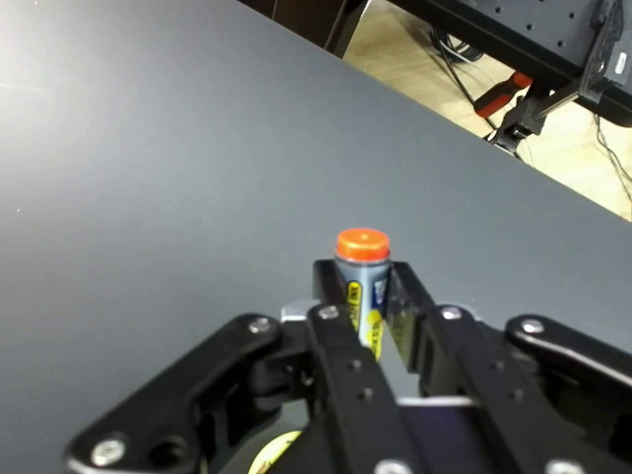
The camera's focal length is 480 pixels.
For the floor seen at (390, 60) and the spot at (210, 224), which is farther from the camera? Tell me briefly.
It's the floor seen at (390, 60).
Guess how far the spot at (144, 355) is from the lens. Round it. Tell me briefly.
Around 0.34 meters.
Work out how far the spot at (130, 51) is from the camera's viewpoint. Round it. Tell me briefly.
Somewhere near 0.37 meters.
